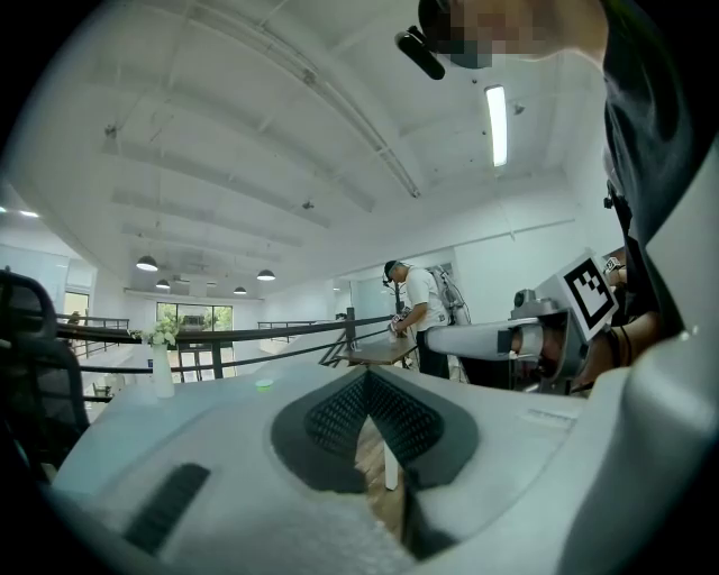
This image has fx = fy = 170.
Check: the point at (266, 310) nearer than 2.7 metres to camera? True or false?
false
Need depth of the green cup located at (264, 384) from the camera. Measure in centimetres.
I'd estimate 60.9 centimetres.
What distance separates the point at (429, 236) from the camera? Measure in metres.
Approximately 3.208 metres.
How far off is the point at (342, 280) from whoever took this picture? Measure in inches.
Approximately 245.4 inches.
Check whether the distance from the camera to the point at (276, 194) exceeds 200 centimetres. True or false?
true
